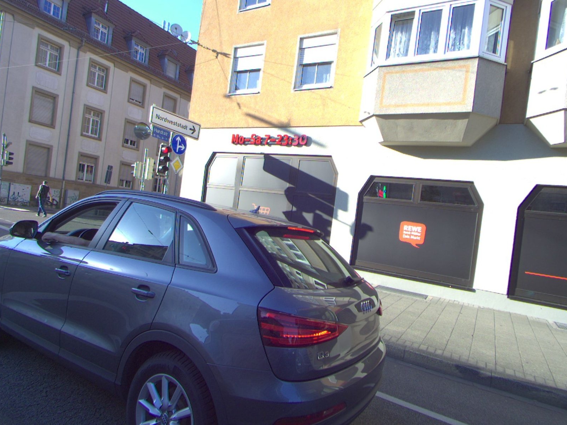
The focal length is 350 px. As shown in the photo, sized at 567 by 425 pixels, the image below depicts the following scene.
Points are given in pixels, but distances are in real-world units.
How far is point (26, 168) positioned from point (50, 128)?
301cm

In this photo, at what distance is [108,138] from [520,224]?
27729mm

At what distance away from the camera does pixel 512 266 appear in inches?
306

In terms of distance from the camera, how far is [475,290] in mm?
8029

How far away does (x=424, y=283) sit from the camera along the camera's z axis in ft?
28.1

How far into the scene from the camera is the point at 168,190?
3262 cm

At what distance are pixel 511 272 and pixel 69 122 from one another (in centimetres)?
2735

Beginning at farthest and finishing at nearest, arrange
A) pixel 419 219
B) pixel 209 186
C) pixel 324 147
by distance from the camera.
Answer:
pixel 209 186, pixel 324 147, pixel 419 219

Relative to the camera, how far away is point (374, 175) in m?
9.34

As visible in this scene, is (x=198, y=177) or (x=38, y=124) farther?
(x=38, y=124)

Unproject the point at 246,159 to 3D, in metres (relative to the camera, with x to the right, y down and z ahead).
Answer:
(-1.20, -1.66, 11.53)

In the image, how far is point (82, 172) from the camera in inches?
1217

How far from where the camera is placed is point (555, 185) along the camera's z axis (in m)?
7.46

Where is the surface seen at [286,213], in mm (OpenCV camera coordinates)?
(106, 39, 10643)

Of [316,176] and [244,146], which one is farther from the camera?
[244,146]

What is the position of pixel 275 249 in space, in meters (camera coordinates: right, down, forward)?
(-0.07, 0.33, 3.16)

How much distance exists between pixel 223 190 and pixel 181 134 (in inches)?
87.9

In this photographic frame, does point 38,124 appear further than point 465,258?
Yes

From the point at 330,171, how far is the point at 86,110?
23307mm

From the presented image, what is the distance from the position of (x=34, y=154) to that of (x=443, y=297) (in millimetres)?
25997

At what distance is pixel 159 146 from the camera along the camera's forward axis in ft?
104

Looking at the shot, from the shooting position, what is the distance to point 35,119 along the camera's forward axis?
23.2 m

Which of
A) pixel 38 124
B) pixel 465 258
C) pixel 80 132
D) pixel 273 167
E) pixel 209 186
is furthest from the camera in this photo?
pixel 80 132
